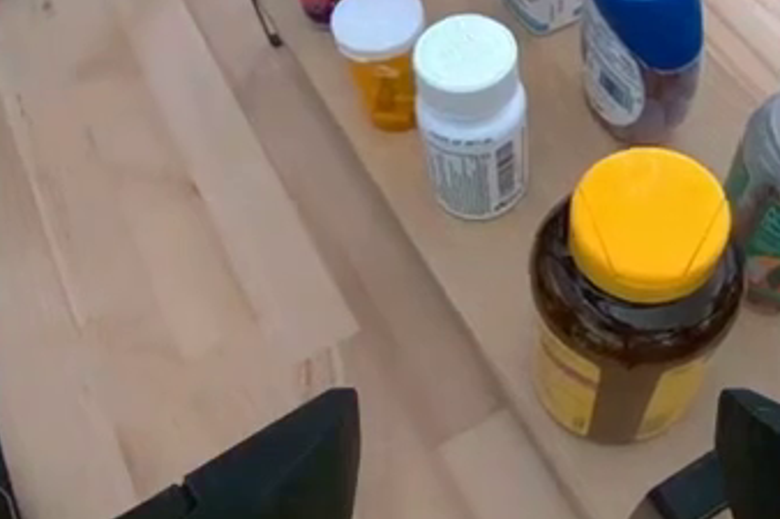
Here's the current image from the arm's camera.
> Which way sideways should the yellow cap located at (649, 204) move so that it sits halfway across the photo horizontally?
Left.
> Which way along the image's horizontal axis does the label need to go to meet the blue-capped bottle located at (645, 3)? Reply with left or right.
Right.
> Against the yellow cap located at (649, 204), is the label nearer to or farther from the camera? Reply closer or farther.
Farther.
> From the camera's view, to reach the white-capped medicine bottle located at (469, 88), which way must the blue-capped bottle located at (645, 3) travel horizontally?
Left.
> Would the gripper fingertips overshoot the blue-capped bottle located at (645, 3) given a forward move of 400 millimetres? (yes/no)
Yes.
> Does a 100 millimetres forward stroke of the gripper carry the fingertips past the white-capped medicine bottle located at (469, 88)? (yes/no)
No.
> Image question: is the white-capped medicine bottle located at (469, 88) up or down from the yellow cap located at (649, 204)?
Up.
> From the white-capped medicine bottle located at (469, 88), which vertical direction in the image leads to the blue-capped bottle located at (645, 3)? Say up or down.
Up.
